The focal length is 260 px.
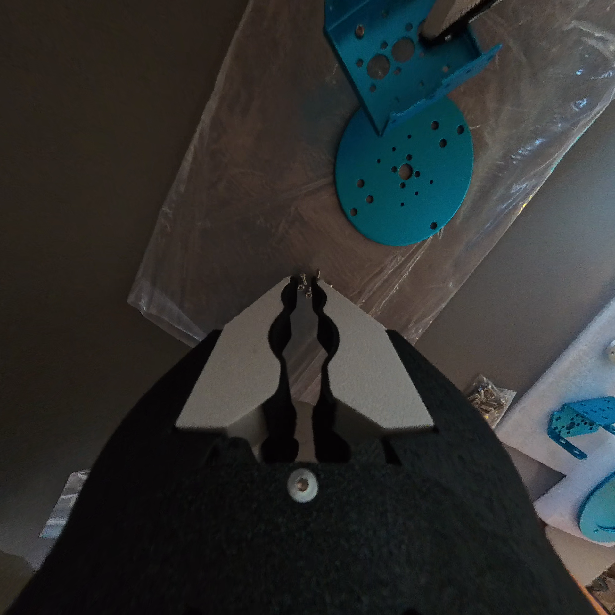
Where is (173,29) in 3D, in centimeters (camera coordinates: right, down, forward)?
(-6.0, -12.4, 11.5)

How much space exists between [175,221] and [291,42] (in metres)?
0.10

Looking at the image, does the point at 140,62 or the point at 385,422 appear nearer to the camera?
the point at 385,422

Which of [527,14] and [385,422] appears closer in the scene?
[385,422]

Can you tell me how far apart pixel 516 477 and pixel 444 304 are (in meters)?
0.14

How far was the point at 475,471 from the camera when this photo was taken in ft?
0.18

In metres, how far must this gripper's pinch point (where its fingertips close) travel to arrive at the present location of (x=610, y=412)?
0.26

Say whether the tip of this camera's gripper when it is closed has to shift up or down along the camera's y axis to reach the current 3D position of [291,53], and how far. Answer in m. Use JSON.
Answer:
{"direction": "up", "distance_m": 0.106}

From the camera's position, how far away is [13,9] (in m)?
0.11

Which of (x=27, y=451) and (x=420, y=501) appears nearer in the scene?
(x=420, y=501)

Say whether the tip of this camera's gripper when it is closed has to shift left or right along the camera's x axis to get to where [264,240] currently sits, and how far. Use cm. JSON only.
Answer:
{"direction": "left", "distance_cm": 2.4}

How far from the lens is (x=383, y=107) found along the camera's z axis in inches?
3.83

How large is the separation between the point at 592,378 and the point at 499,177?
18.6cm

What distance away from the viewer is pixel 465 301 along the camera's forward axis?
17.6cm

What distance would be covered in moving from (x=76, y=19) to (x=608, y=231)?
0.32 meters

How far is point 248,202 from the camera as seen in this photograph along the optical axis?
0.14 metres

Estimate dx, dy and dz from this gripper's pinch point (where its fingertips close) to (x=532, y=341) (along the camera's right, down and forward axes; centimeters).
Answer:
(17.0, 4.1, 4.2)

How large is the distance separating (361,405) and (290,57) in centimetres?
15.7

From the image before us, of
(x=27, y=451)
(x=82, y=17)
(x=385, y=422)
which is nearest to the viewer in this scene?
(x=385, y=422)

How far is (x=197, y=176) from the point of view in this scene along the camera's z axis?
0.13 meters

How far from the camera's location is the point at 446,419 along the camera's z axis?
0.07 metres

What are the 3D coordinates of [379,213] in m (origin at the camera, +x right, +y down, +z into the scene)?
(0.041, -0.055, 0.149)

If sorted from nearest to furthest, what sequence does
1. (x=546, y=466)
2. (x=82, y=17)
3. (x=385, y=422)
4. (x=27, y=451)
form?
(x=385, y=422) → (x=82, y=17) → (x=27, y=451) → (x=546, y=466)

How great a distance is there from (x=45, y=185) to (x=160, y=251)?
0.191 feet

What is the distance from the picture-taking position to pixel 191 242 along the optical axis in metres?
0.14

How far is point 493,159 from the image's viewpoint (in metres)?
0.15

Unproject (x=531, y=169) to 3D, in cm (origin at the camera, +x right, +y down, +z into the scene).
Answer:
(13.3, -8.2, 15.3)
